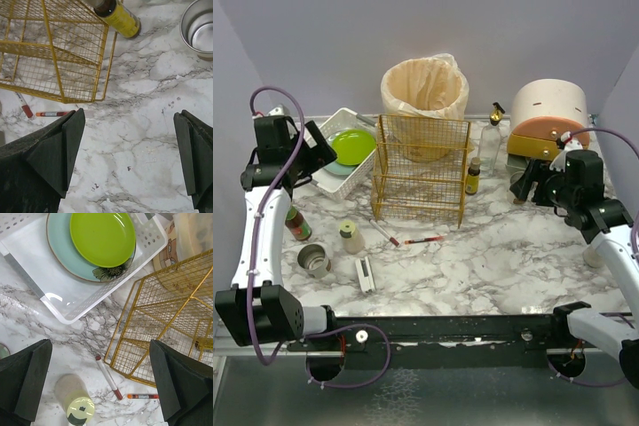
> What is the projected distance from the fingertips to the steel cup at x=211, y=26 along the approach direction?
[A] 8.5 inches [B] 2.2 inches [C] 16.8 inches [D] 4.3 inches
A
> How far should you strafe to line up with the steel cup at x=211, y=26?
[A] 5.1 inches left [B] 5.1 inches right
B
